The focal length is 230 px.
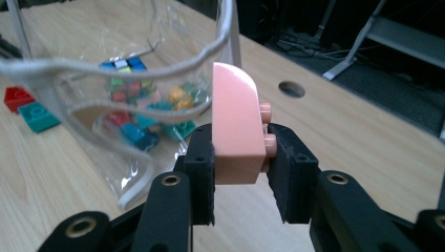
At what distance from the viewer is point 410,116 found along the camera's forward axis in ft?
4.805

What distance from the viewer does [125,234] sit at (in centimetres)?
6.3

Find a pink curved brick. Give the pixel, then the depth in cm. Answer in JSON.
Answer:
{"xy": [236, 126], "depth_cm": 9.0}

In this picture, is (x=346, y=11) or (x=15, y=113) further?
(x=346, y=11)

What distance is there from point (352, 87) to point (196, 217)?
1.819 m

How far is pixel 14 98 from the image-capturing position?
0.994ft

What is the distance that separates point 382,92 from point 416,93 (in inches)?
11.30

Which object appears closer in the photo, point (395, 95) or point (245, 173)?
point (245, 173)

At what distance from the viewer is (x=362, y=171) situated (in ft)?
1.014

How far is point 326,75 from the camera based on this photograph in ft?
5.284

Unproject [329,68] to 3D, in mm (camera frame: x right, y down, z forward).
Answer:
(819, -434, 1729)

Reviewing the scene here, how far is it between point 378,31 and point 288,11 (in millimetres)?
658

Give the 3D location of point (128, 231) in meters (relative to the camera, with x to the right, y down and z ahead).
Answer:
(-0.026, 0.029, 0.063)

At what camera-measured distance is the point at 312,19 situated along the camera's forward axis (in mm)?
2011

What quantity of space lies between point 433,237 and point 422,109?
6.479ft

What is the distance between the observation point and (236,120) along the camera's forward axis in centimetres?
9.1

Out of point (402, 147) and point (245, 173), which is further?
point (402, 147)

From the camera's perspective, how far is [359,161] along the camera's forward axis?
0.321m
